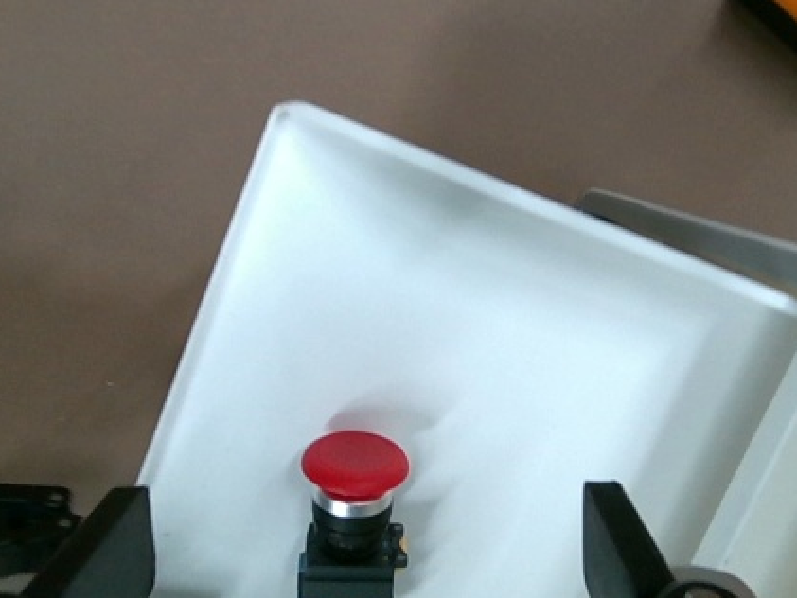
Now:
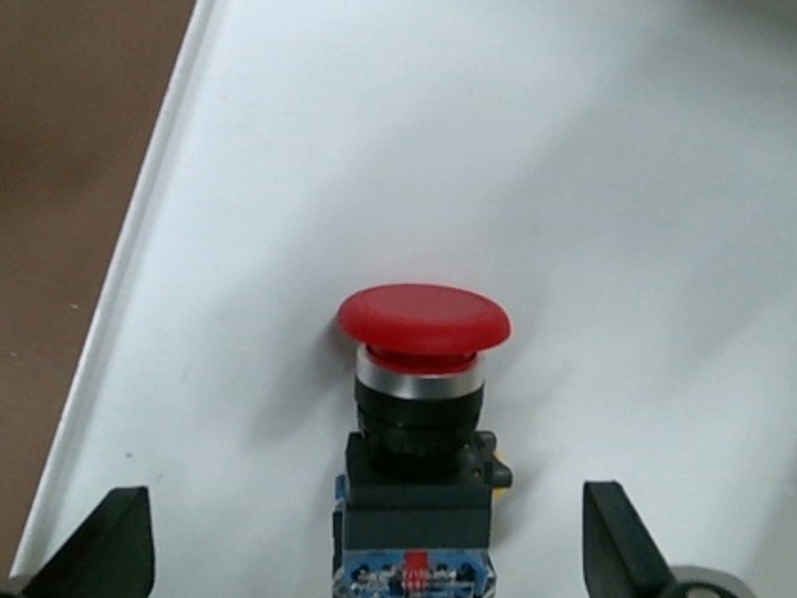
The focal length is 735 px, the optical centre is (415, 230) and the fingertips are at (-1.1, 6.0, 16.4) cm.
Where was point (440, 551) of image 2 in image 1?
out of view
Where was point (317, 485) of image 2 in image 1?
[287, 556]
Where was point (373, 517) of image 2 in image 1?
[321, 585]
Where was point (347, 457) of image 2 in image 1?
[307, 541]
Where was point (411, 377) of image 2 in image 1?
[345, 504]
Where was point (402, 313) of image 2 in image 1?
[341, 465]
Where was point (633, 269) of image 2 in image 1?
[497, 422]
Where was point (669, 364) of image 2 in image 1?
[519, 482]
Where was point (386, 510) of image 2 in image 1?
[329, 581]
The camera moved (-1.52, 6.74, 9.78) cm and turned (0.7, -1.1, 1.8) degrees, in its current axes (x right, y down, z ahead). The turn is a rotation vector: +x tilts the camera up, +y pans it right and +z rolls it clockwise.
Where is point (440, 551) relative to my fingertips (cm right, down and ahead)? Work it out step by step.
In image 1: out of view, so can't triangulate
Depth by eye ≈ 15.9 cm
Right of the camera = (x - centre x) * depth / focal length = (440 - 415) * 15.9 / 735 = 0.5 cm
Down from the camera = (y - centre y) * depth / focal length = (551 - 230) * 15.9 / 735 = 6.9 cm
Offset = (right, down, depth) - fingertips = (0.5, 6.9, 15.9) - (-1.1, 6.0, 16.4) = (1.6, 0.9, -0.5) cm
Would the fingertips close on that exact spot? yes
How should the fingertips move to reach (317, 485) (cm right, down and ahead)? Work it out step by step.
In image 1: (287, 556)
Lens distortion: small
Corrected for the turn = (287, 556) rotated by (-0.7, 1.1, -1.8) degrees = (311, 569)
Disparity in y = 569 - 485 = 84 px
Pixels from centre = 569 - 230 = 339 px
Depth = (focal length * move down - pixels from centre * move ahead) / disparity = (735 * 6.74 - 339 * 9.78) / 84 = (4953.9 - 3315.42) / 84 = 1638.48 / 84 = 19.5 cm
Right of the camera = (x - centre x) * depth / focal length = (317 - 415) * 19.5 / 735 = -2.6 cm
Down from the camera = (y - centre y) * depth / focal length = (485 - 230) * 19.5 / 735 = 6.8 cm
Offset = (right, down, depth) - fingertips = (-2.6, 6.8, 19.5) - (-1.1, 6.0, 16.4) = (-1.5, 0.8, 3.1) cm
Would the fingertips close on that exact spot? no
